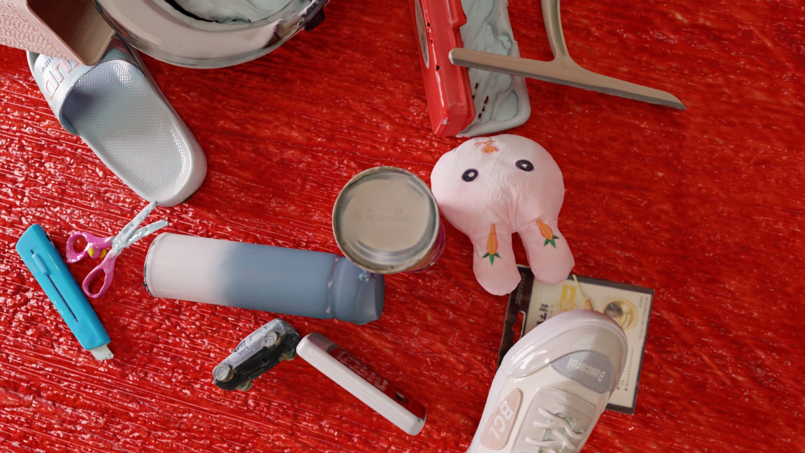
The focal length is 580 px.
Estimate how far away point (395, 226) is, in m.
0.43
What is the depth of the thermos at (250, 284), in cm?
54.8
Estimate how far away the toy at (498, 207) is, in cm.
51.6
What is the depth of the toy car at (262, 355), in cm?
55.6
